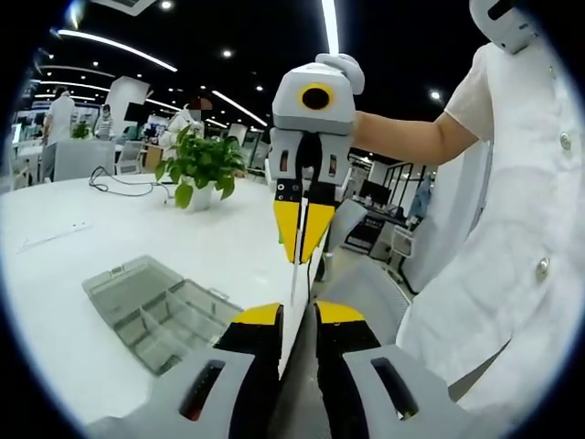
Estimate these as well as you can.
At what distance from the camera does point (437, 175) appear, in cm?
227.5 cm.
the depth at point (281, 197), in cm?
15.4 cm.
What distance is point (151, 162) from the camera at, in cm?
356.4 cm.
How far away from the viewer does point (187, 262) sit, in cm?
37.6 cm.
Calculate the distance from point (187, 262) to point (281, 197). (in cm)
34.0 cm.
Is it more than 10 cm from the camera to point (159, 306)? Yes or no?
Yes.
